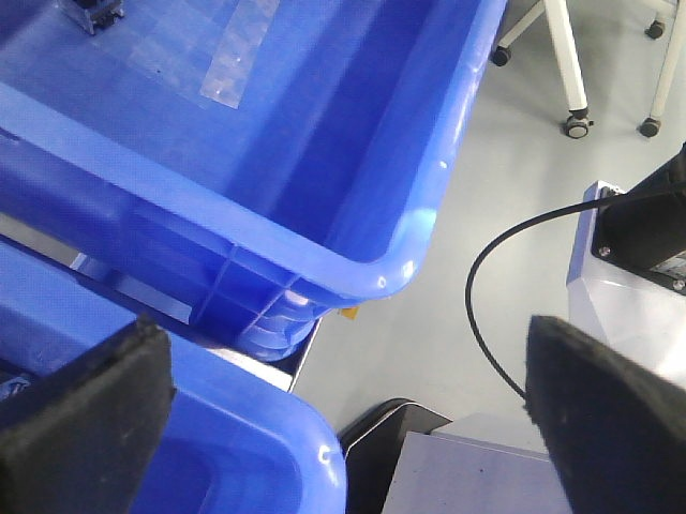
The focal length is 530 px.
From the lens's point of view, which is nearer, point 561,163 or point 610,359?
point 610,359

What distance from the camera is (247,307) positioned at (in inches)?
10.31

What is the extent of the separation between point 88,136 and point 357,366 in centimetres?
93.8

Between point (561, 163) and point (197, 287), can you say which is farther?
point (561, 163)

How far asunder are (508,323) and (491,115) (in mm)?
589

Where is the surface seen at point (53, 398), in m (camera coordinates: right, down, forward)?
(-0.043, 0.024, 0.080)

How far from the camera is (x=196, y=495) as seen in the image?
28.7 centimetres

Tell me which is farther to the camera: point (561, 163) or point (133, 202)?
point (561, 163)

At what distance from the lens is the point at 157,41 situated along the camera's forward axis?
387 mm

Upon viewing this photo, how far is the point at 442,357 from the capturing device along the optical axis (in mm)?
1125

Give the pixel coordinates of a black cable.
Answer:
(522, 227)

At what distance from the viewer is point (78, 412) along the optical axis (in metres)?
0.080

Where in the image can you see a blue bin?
(224,450)

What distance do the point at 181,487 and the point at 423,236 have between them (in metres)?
0.192

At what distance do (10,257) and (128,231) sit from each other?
0.202ft

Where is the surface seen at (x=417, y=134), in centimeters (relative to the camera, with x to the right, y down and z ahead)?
(3.9, -5.4, 28.0)

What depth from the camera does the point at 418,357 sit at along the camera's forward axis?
111.0cm

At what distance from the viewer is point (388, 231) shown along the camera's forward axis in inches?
8.88

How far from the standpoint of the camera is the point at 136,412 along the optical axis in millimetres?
99
